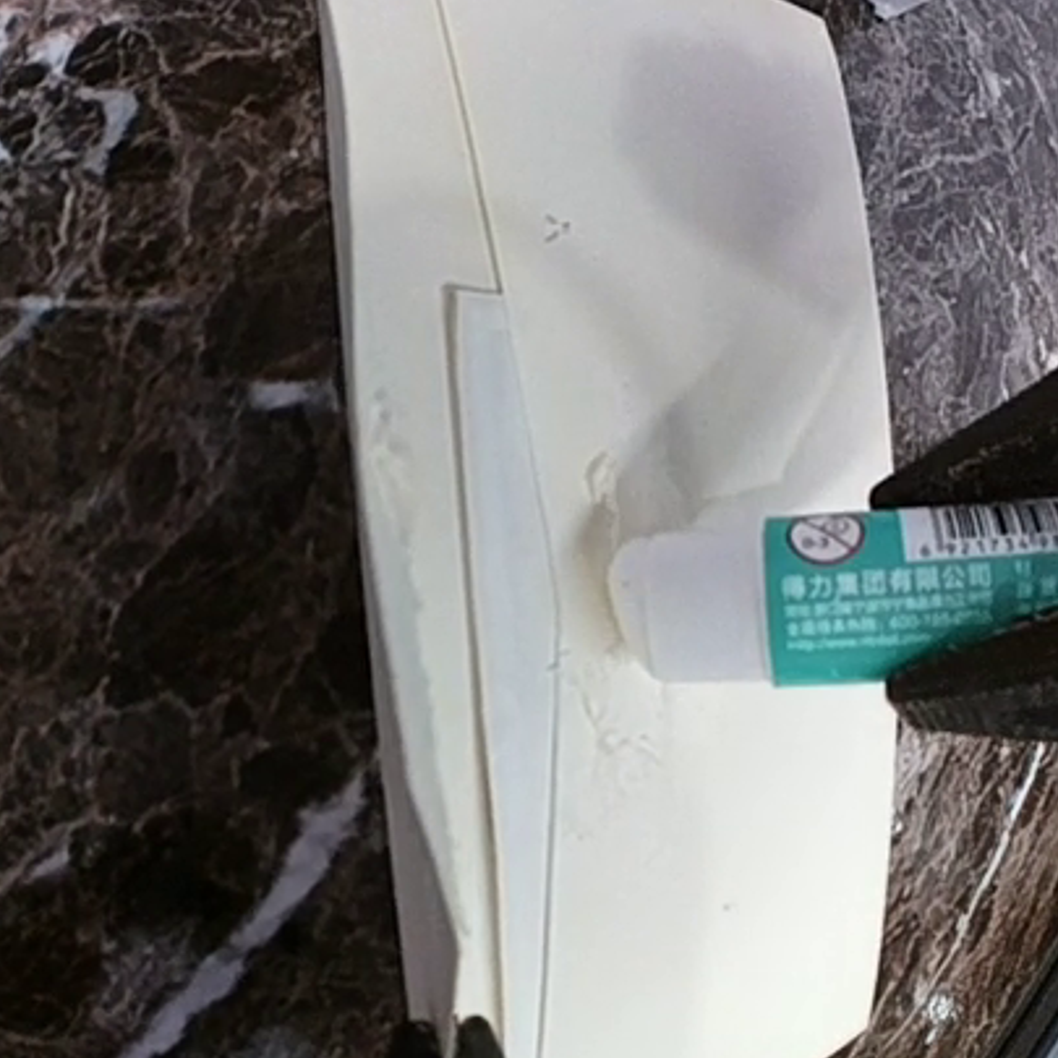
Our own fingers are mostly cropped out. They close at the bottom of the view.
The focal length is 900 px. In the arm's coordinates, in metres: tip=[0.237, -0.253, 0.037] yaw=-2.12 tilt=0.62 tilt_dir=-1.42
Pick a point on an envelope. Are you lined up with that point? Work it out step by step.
Envelope: at (612, 338)
Going straight down, the gripper lands at: (359, 973)
Gap right in the picture ≈ 0.041 m
Gap up in the picture ≈ 0.087 m
Picture right, in the arm's axes = (cos(yaw), sin(yaw)) = (cos(-2.12), sin(-2.12)) = (-0.522, -0.853)
Picture up, in the arm's axes = (-sin(yaw), cos(yaw)) = (0.853, -0.522)
Move = gap right × picture right + gap up × picture up = 0.041 × (-0.522, -0.853) + 0.087 × (0.853, -0.522) = (0.053, -0.080) m
Target = tip + move = (0.237, -0.253) + (0.053, -0.080) = (0.290, -0.333) m
Length of the move = √(0.053² + (-0.080)²) = 0.096 m
Lined up (within 0.02 m)? 0.096 ≥ 0.02, so no
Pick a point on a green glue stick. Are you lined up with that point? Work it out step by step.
Green glue stick: at (816, 599)
Going straight down, the gripper lands at: (359, 973)
Gap right in the picture ≈ 0.048 m
Gap up in the picture ≈ 0.050 m
Picture right, in the arm's axes = (cos(yaw), sin(yaw)) = (cos(-2.12), sin(-2.12)) = (-0.522, -0.853)
Picture up, in the arm's axes = (-sin(yaw), cos(yaw)) = (0.853, -0.522)
Move = gap right × picture right + gap up × picture up = 0.048 × (-0.522, -0.853) + 0.050 × (0.853, -0.522) = (0.018, -0.067) m
Target = tip + move = (0.237, -0.253) + (0.018, -0.067) = (0.255, -0.320) m
Length of the move = √(0.018² + (-0.067)²) = 0.069 m
Lined up (within 0.02 m)? 0.069 ≥ 0.02, so no
